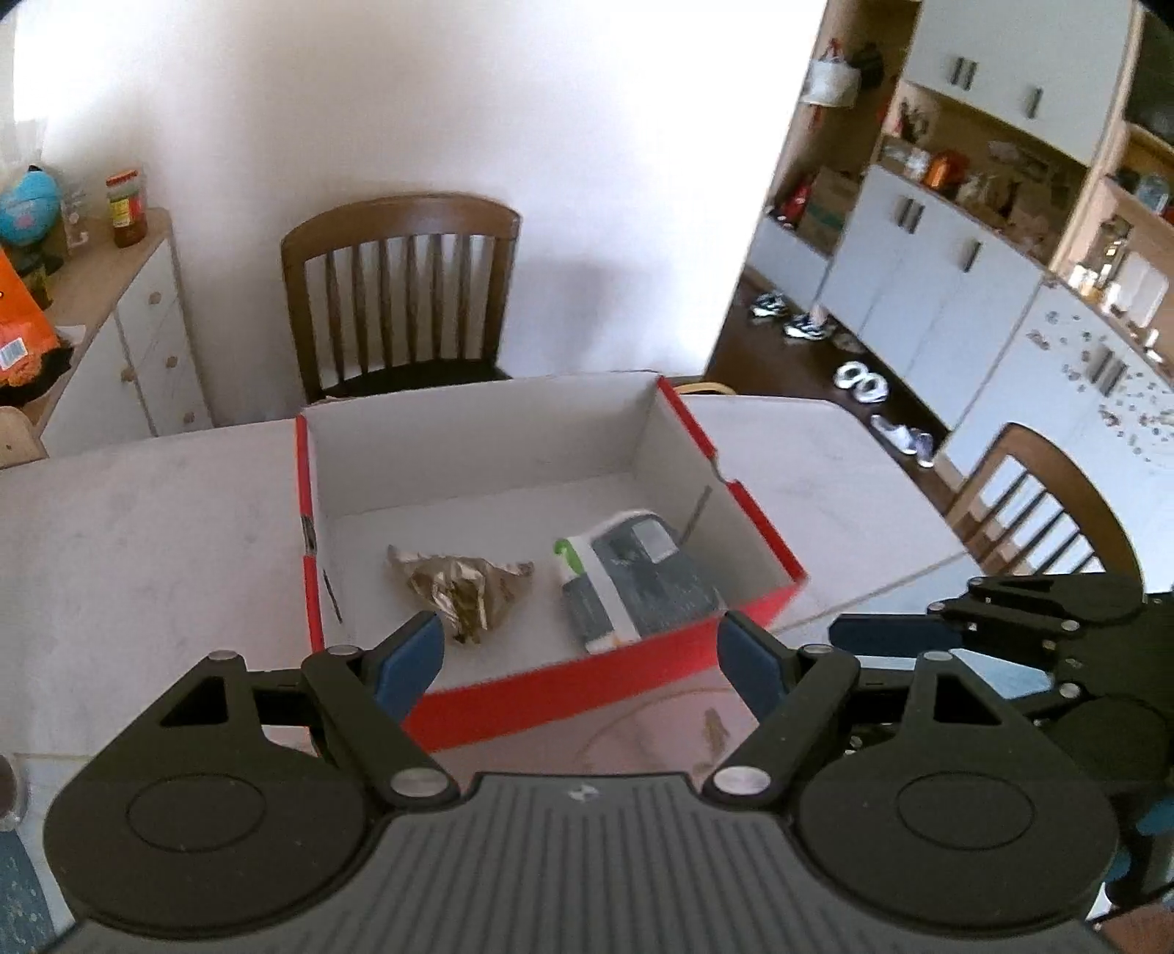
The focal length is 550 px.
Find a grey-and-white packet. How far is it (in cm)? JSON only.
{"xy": [630, 580], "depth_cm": 37.3}
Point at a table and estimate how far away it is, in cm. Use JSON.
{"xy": [147, 529], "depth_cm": 35.6}
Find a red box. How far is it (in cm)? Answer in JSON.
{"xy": [608, 672], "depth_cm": 28.5}
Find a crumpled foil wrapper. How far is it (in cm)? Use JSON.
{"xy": [459, 588], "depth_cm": 34.5}
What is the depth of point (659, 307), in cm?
130.2
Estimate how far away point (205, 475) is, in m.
0.41
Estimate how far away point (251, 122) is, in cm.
66.9
